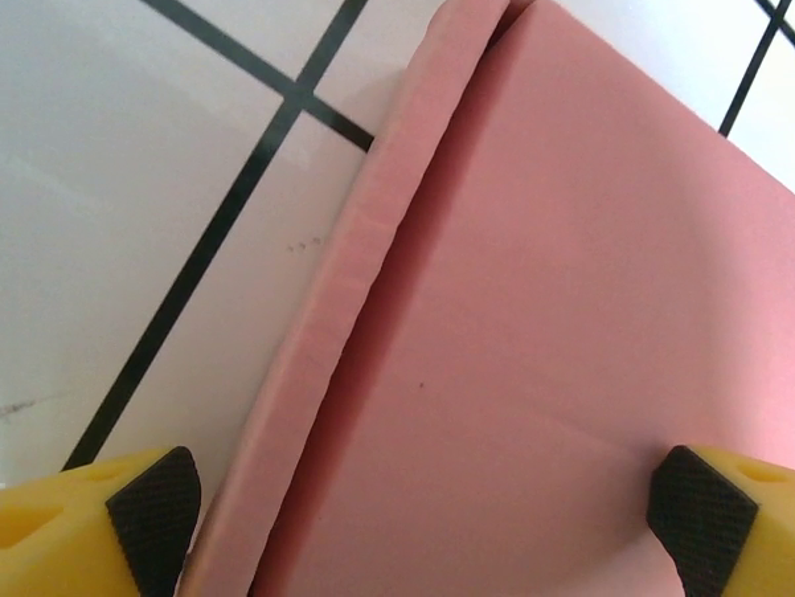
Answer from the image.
Q1. how far left-right is the pink paper box at <595, 293> relative to the hand
Reply in plain English.
A1. Roughly 32 mm right.

Q2. Tell me the along-axis distance from the gripper's tips to the pink paper box at <595, 293>. Reply in plain English.
A2. 19 mm ahead.

Q3. camera image wise should i go up or down to be aiming at the pink paper box at <595, 293>
Reply in plain English.
A3. Up, in the camera frame.

